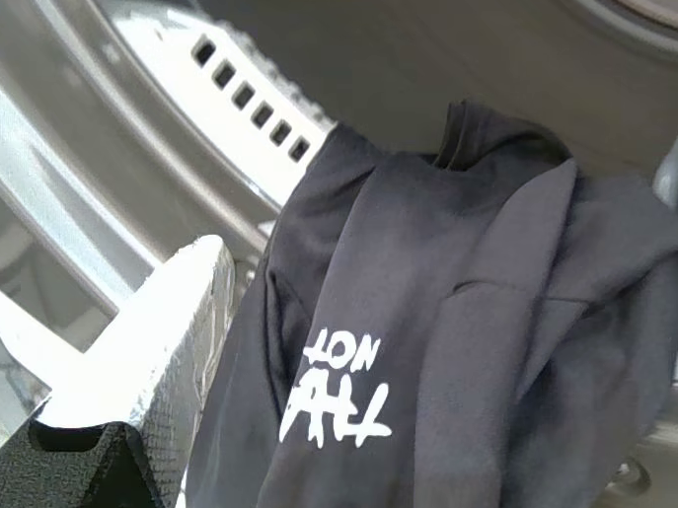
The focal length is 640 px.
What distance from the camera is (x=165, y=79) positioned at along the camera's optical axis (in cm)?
24.0

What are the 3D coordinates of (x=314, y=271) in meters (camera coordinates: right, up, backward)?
(-0.008, -0.006, -0.234)

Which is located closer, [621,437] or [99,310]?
[621,437]

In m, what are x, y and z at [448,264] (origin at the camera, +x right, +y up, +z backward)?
(0.035, -0.003, -0.201)

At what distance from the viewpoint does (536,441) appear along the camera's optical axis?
0.192m

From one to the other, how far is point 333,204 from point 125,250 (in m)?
0.108

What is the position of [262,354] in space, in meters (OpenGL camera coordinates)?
(-0.027, -0.037, -0.242)

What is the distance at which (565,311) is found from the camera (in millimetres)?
182

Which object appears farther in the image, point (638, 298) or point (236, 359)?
point (236, 359)

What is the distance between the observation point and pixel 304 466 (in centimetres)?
21.7

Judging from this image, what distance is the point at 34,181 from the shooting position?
29.3 cm

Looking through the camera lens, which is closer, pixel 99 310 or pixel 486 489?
pixel 486 489

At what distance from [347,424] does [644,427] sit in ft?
0.308

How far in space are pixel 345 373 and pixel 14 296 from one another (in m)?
0.248

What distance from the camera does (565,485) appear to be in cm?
19.0

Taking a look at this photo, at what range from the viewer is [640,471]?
0.208 m

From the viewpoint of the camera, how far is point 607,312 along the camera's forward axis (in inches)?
7.37

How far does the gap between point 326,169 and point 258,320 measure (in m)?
0.061

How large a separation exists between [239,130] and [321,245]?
0.172 feet

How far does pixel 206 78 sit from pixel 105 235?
9.1 centimetres

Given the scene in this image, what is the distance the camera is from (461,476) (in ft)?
0.611
